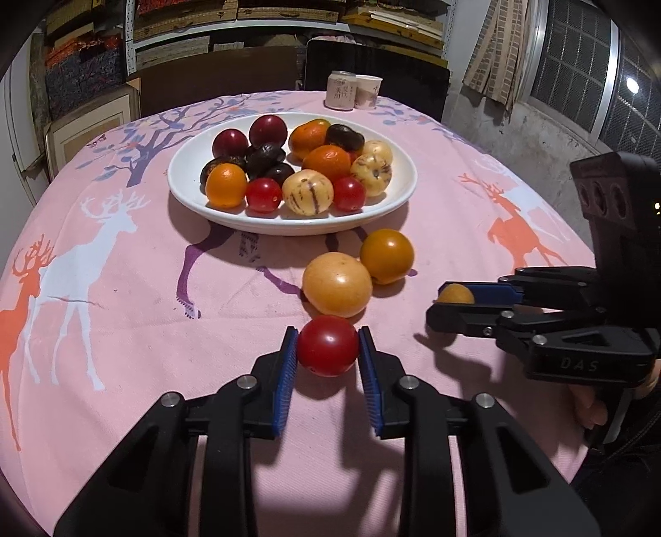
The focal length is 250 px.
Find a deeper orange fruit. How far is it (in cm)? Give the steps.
Location: (386, 256)
Opposite edges: (373, 231), (401, 278)
Size in the image = √((401 − 373)² + (278 − 231)²) = 55 px
True size ≈ 3.7 cm
Depth = focal length × true size / size in the image = 250 × 3.7 / 55 = 16.8 cm
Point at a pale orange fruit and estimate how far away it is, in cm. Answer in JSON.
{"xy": [336, 284], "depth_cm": 14.3}
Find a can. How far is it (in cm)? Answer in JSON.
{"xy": [341, 90], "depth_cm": 43.9}
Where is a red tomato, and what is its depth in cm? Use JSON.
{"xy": [327, 345], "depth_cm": 10.6}
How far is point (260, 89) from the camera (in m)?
1.035
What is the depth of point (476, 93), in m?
1.126
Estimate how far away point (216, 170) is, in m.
0.180
